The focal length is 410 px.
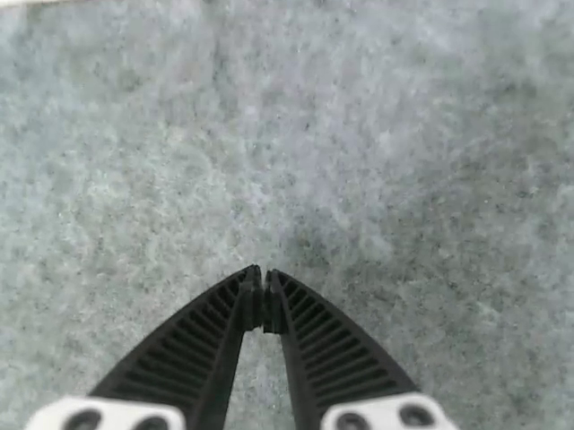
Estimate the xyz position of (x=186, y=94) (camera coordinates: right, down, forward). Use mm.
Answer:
(-37, -45, 157)

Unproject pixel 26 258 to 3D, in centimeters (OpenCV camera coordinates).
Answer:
(-9.6, 1.8, 15.3)

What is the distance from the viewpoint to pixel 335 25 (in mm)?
158

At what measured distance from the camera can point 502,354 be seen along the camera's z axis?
0.461 ft

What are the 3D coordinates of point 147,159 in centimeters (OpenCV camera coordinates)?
(-5.1, -1.9, 15.5)

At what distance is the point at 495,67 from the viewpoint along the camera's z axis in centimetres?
15.2

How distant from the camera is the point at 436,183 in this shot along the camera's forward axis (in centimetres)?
14.9

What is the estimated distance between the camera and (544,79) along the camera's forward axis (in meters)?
0.150

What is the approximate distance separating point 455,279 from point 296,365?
0.080m

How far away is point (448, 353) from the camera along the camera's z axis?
0.465 ft

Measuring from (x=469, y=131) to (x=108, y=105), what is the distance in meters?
0.136

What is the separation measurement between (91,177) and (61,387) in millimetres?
77

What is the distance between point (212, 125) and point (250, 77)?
0.024 metres

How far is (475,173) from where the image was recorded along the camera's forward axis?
0.148 meters

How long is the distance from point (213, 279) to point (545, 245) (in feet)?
0.390

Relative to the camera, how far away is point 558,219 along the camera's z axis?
0.474ft

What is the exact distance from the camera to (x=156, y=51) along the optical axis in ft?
0.525

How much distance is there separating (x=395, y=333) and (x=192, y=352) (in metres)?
0.080
